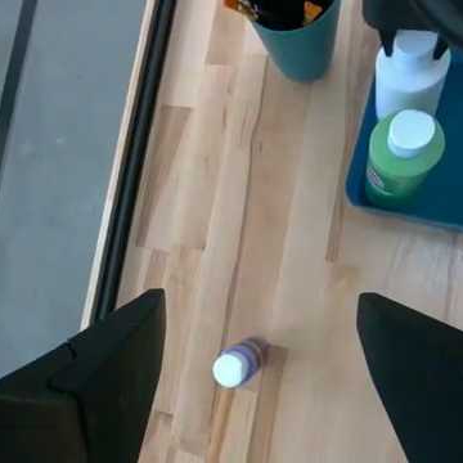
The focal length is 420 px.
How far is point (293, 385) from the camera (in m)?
0.426
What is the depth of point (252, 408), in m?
0.435
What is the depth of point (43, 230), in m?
1.547
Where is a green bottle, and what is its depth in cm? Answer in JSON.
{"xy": [408, 134], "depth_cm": 26.4}
